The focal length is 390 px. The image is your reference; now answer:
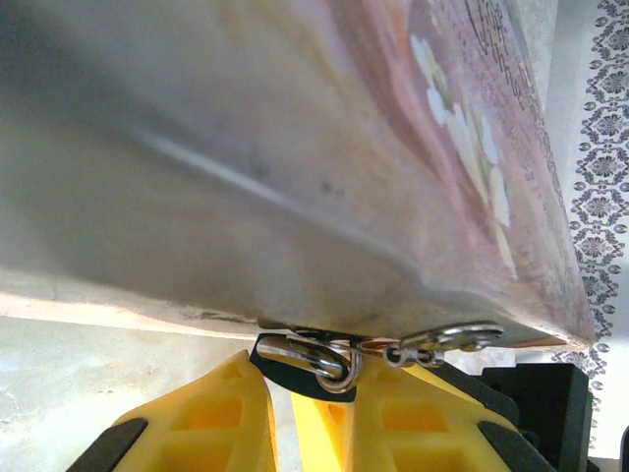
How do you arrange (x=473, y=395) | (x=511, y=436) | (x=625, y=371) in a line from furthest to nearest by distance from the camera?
(x=625, y=371) → (x=473, y=395) → (x=511, y=436)

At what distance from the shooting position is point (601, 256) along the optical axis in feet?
1.857

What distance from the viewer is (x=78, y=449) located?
0.144 meters

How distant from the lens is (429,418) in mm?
70

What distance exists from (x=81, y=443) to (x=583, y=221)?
0.673 m

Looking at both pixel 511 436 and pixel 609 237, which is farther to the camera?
pixel 609 237

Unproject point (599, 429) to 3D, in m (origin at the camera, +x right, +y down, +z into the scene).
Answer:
(0.438, 0.286, 0.576)

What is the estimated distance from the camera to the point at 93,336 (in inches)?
5.66

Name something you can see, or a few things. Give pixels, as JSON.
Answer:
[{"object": "pink tin", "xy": [295, 147]}]

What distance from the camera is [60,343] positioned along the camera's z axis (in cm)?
13.6

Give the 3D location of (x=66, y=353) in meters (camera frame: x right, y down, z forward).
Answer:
(-0.087, 0.041, 0.138)

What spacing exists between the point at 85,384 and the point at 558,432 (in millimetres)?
170

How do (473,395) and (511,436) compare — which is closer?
(511,436)

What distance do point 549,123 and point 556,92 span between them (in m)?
0.046

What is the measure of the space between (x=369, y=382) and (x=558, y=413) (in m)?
0.098

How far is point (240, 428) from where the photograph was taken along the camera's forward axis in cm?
6.2

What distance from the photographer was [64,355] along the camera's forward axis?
0.137 meters

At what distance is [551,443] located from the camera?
129 millimetres
